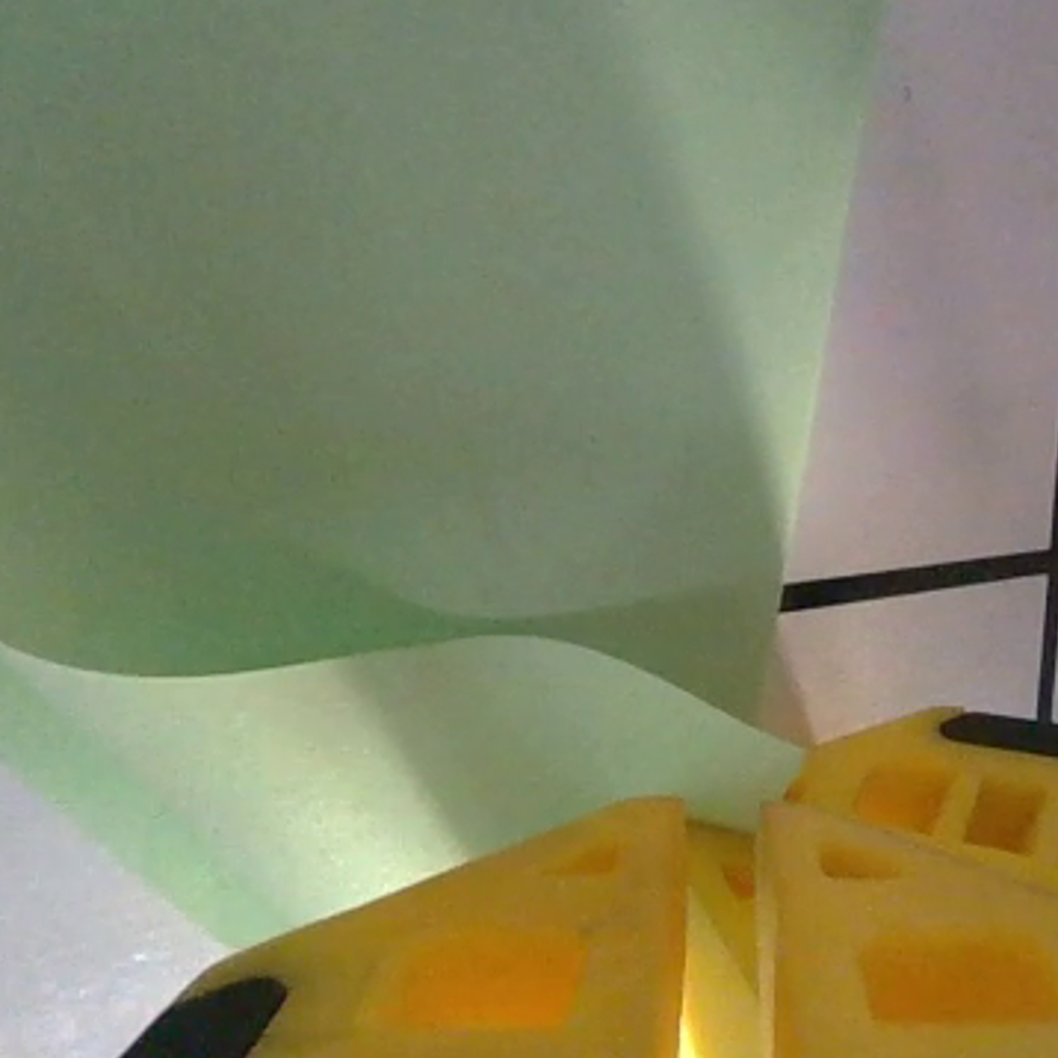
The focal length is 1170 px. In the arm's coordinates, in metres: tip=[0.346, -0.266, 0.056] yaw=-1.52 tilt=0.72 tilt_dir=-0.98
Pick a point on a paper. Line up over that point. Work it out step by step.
Paper: pixel (356, 158)
Going straight down, the gripper lands at: (472, 700)
Gap right in the picture ≈ -0.011 m
Gap up in the picture ≈ 0.059 m
Picture right, in the arm's axes = (cos(yaw), sin(yaw)) = (cos(-1.52), sin(-1.52)) = (0.051, -0.999)
Picture up, in the arm's axes = (-sin(yaw), cos(yaw)) = (0.999, 0.051)
Move = gap right · picture right + gap up · picture up = -0.011 · (0.051, -0.999) + 0.059 · (0.999, 0.051) = (0.058, 0.014) m
Target = tip + move = (0.346, -0.266) + (0.058, 0.014) = (0.404, -0.252) m
Length of the move = √(0.058² + 0.014²) = 0.060 m
Already lined up (within 0.02 m)? 0.060 ≥ 0.02, so no
